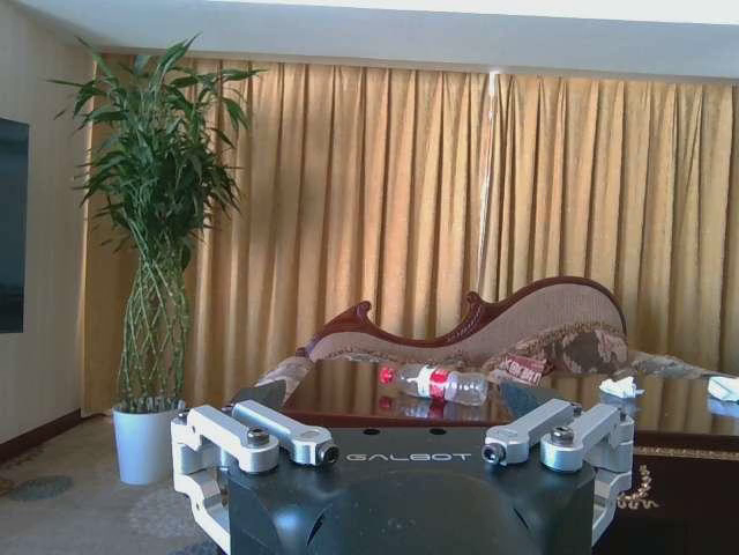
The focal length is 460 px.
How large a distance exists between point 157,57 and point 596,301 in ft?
9.342

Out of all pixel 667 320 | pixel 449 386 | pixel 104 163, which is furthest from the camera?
pixel 667 320

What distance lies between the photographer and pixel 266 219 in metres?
2.905

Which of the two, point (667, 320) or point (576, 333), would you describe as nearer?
point (576, 333)

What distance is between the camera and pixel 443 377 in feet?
2.779

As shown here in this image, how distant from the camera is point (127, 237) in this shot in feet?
7.414

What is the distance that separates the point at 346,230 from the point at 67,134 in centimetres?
174.6

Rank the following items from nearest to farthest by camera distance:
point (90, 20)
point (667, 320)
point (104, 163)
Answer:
point (104, 163) < point (90, 20) < point (667, 320)

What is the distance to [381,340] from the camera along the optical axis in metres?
2.338

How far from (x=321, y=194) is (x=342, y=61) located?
33.12 inches

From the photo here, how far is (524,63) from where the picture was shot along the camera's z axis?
8.445 ft

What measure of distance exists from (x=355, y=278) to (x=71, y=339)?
1.799 meters

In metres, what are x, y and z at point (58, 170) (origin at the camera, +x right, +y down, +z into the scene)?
(-1.816, -0.656, 2.608)

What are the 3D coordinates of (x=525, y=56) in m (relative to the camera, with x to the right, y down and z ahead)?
(0.851, -1.256, 2.491)

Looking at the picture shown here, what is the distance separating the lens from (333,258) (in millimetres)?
2926

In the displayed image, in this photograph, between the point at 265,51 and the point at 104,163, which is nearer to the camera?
the point at 104,163

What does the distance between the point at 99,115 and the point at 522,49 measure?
214.1 cm

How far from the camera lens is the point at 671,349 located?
290.3 centimetres

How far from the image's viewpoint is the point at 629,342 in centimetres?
287.3

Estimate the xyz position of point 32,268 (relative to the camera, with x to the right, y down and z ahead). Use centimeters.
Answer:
(-185.1, -8.2, 246.0)

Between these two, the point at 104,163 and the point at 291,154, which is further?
the point at 291,154

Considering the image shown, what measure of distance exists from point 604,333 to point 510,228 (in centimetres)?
103.7

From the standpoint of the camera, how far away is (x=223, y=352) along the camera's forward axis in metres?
2.923
